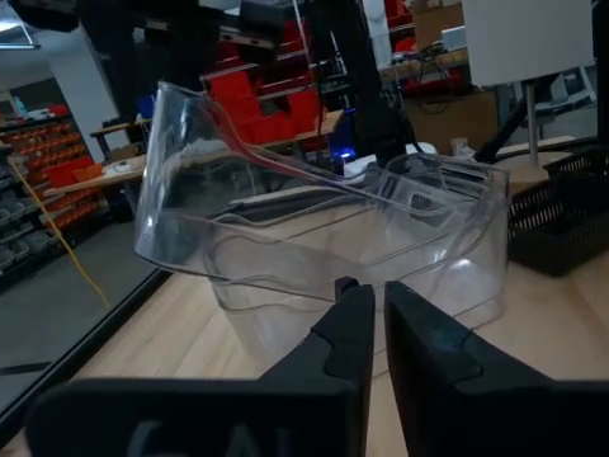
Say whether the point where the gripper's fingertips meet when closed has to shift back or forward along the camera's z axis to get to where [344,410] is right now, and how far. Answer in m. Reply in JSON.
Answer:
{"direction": "back", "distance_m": 0.074}

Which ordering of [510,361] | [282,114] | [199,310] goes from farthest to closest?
[282,114], [199,310], [510,361]

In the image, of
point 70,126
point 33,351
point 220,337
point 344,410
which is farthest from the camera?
point 70,126

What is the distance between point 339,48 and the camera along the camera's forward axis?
620 millimetres

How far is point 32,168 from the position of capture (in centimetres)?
394.1

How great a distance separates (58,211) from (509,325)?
14.067ft

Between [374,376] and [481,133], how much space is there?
7.139 ft

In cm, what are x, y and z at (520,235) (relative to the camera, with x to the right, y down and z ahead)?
(22.3, 0.7, 40.1)

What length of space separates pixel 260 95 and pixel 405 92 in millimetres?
869

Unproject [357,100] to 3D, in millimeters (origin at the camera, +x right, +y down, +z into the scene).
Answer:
(87, -209, 669)

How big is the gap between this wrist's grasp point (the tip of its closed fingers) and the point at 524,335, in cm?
28.6

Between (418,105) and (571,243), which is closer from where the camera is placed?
(571,243)

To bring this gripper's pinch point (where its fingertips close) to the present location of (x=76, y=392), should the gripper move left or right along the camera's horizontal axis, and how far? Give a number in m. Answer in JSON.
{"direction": "left", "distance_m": 0.040}

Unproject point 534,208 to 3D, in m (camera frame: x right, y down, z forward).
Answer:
(0.286, -0.025, 0.482)

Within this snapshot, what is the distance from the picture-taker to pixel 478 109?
2164 millimetres

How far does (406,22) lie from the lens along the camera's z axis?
2546 mm

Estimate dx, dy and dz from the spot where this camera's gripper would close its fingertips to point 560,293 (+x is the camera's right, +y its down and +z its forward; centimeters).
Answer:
(22.0, 4.1, 25.6)

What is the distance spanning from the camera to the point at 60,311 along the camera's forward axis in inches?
118.61

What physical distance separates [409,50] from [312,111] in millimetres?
680

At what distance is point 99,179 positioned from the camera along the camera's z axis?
8.493ft

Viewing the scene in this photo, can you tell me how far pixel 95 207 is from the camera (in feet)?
13.39

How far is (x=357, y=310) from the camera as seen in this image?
0.274ft

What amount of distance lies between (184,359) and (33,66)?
532.9 cm

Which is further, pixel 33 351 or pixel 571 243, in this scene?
pixel 33 351

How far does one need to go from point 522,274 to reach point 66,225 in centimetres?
422.5

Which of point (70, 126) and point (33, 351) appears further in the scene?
point (70, 126)

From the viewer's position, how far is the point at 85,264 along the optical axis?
3681 mm
